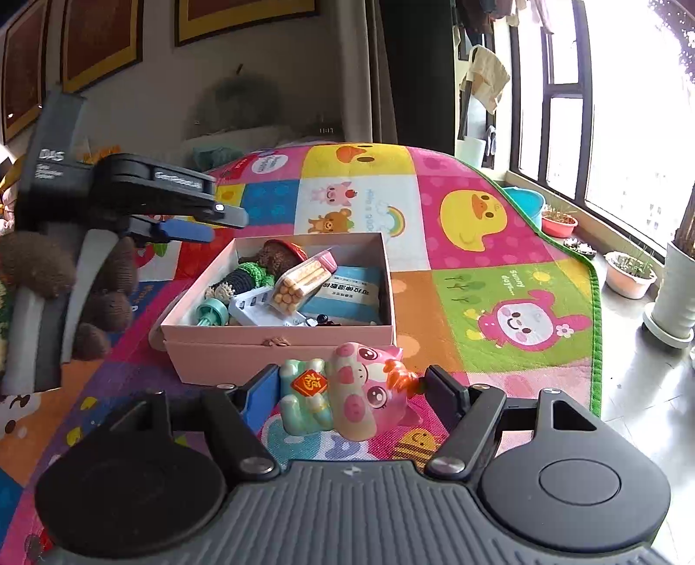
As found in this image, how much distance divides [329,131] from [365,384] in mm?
1121

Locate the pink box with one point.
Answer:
[278,343]

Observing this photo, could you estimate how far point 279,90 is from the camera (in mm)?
1147

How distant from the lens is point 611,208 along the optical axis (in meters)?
1.764

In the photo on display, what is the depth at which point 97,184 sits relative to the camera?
0.430 feet

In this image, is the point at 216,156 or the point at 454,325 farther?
the point at 216,156

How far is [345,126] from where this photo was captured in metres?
0.830

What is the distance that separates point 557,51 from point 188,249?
3270 mm

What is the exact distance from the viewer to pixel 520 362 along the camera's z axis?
0.283 meters

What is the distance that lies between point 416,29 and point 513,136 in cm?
300.4

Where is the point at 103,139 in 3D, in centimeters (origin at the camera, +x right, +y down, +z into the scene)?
(-134.3, -83.0, 121.4)

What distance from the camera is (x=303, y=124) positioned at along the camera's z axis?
3.575 feet

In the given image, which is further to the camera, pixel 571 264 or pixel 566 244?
pixel 566 244

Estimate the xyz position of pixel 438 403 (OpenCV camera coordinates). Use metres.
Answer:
(0.032, 0.040, 0.111)

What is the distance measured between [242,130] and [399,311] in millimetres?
1099

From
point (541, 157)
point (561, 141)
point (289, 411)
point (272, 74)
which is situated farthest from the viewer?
point (541, 157)

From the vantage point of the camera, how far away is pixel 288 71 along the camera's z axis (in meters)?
1.108

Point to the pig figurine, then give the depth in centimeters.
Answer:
[365,391], 11.7 centimeters

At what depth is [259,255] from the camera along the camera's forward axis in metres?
0.351
